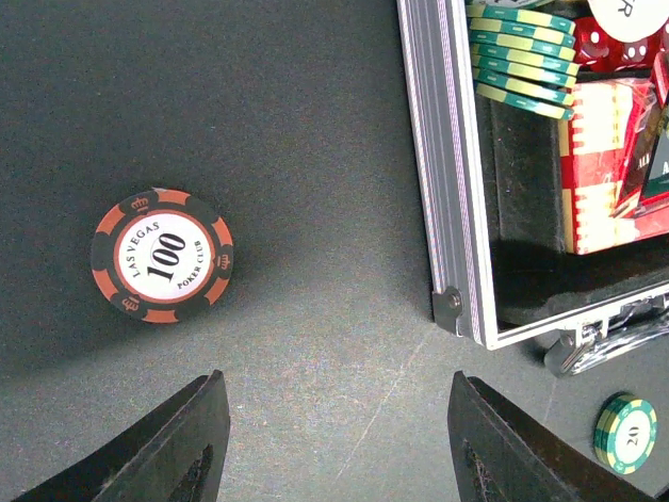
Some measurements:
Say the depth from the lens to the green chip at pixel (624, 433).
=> 8.3 in
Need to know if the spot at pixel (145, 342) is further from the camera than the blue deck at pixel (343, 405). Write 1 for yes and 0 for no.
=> I can't answer that: there isn't a blue deck in the photo.
